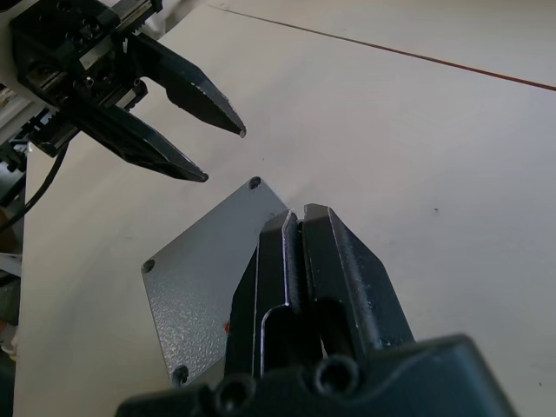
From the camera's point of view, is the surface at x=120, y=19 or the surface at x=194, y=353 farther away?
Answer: surface at x=120, y=19
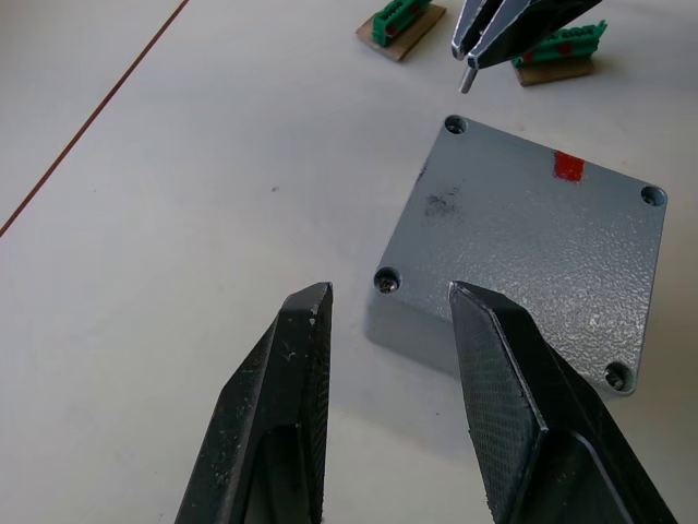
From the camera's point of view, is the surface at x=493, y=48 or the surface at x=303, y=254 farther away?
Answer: surface at x=303, y=254
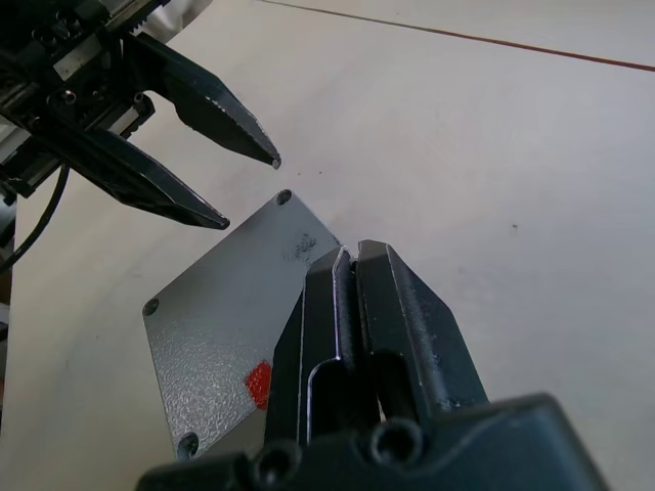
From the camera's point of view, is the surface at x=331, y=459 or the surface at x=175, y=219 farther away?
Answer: surface at x=175, y=219
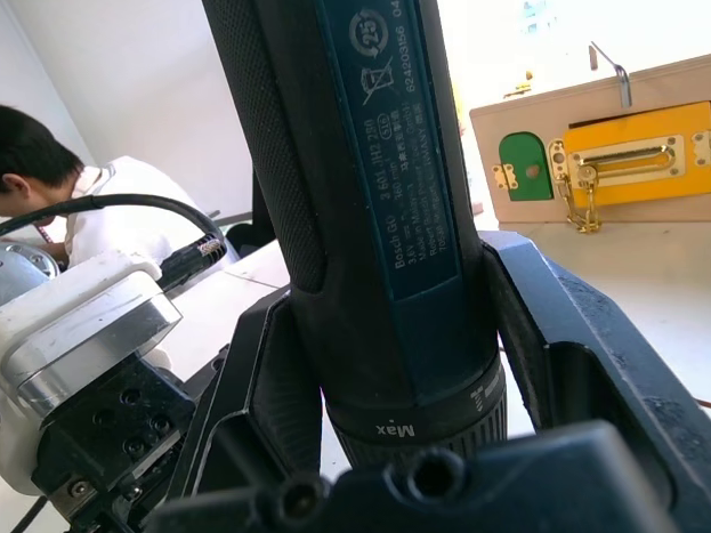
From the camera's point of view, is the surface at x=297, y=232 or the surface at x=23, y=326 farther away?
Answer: surface at x=23, y=326
